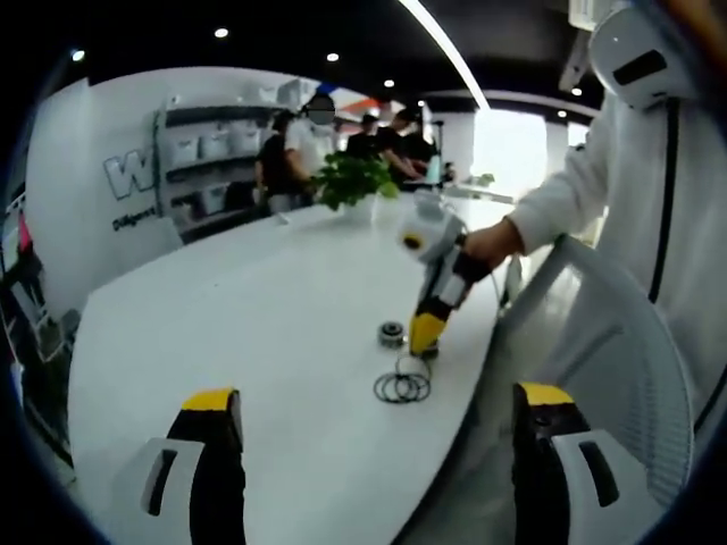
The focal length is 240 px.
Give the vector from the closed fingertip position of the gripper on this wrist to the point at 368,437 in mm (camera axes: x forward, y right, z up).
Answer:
(93, -6, -105)

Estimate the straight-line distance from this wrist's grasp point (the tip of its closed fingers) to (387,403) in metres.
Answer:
0.158

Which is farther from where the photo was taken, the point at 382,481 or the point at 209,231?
the point at 209,231

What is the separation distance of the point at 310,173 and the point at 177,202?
155.0 cm

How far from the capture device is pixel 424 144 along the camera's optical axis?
6.564 feet

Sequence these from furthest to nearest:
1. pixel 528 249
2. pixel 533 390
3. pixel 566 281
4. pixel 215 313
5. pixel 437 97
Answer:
pixel 437 97 > pixel 215 313 > pixel 528 249 > pixel 566 281 > pixel 533 390

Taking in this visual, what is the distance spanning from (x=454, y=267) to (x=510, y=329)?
179mm

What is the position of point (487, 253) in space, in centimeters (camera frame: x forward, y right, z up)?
(29.4, 15.5, 3.3)

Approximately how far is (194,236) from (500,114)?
5.845 metres

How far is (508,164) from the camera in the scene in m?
4.124

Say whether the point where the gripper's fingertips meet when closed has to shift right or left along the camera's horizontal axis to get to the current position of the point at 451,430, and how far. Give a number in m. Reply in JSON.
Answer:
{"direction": "right", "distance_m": 0.081}

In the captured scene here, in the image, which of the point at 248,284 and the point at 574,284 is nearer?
the point at 574,284

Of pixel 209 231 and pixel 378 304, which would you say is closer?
pixel 378 304

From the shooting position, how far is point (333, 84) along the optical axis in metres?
2.892

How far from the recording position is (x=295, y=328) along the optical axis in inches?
14.74

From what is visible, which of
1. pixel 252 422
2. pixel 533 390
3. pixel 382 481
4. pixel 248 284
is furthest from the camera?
pixel 248 284

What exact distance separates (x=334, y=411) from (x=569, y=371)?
254 mm

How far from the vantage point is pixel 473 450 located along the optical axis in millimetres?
185

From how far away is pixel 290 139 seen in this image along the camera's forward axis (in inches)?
57.04

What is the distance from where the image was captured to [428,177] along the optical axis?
6.849ft

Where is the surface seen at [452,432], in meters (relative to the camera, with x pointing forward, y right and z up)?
(0.207, 0.086, -0.162)

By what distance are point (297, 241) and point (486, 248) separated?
0.662 m

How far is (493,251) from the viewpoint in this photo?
0.967 ft

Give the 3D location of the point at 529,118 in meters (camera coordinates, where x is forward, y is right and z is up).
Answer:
(3.451, 3.374, 3.406)

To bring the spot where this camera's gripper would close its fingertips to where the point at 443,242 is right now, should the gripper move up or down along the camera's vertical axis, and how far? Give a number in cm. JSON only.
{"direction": "up", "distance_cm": 10.2}

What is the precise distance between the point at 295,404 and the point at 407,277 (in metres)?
0.368

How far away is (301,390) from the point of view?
0.865ft
